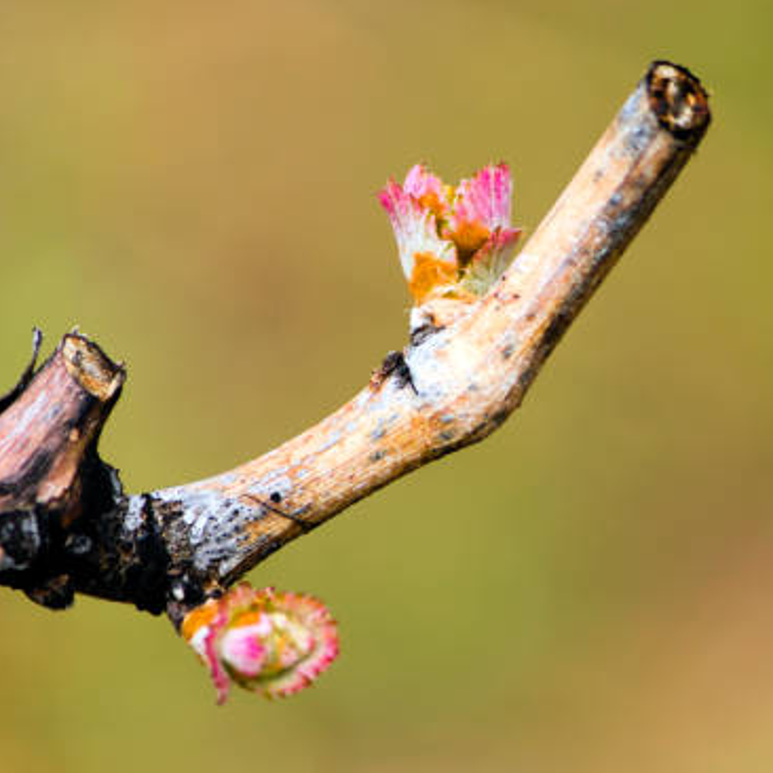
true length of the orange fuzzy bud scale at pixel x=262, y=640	1.6cm
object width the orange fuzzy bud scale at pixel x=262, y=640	1.1cm
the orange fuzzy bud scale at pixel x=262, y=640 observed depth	19.3cm
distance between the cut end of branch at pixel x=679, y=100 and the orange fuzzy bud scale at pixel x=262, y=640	6.8cm
